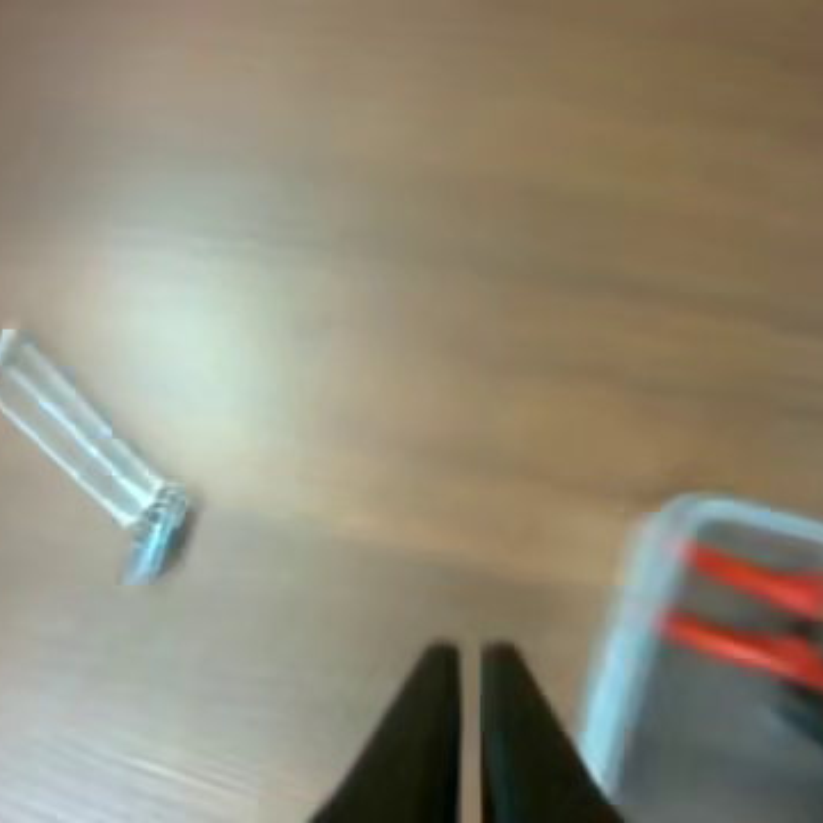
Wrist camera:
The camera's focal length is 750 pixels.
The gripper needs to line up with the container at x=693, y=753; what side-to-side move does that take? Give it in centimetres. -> About 10.2 centimetres to the right.
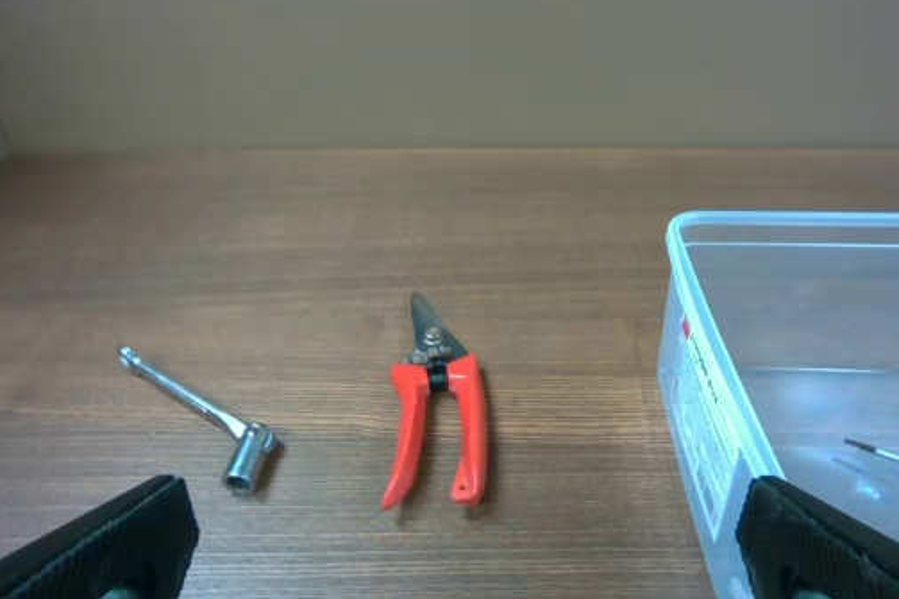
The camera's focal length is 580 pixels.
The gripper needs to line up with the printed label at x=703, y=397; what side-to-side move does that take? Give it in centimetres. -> About 8.8 centimetres to the right.
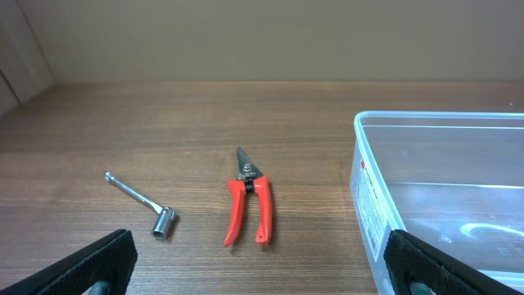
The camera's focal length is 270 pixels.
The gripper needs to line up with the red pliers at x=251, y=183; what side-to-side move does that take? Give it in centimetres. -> About 1.4 centimetres to the left.
